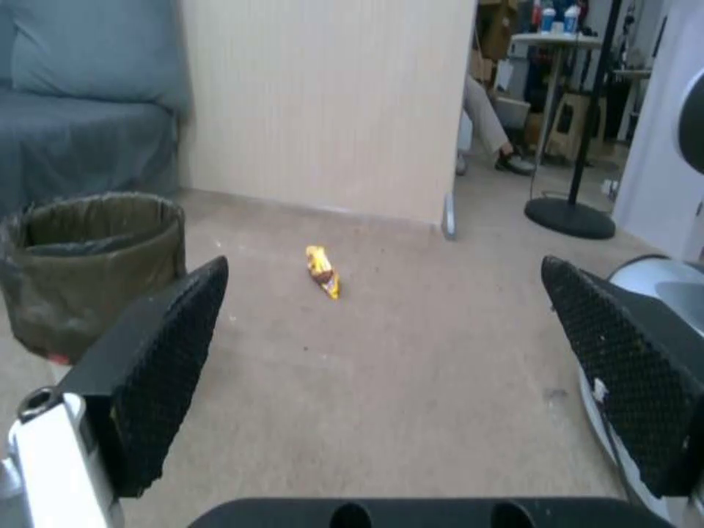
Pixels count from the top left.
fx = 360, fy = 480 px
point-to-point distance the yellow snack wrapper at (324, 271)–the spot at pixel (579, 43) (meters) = 2.4
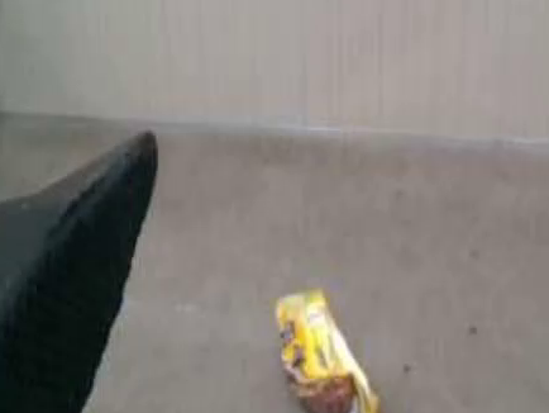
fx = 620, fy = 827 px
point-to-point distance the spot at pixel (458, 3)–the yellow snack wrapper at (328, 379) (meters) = 0.6
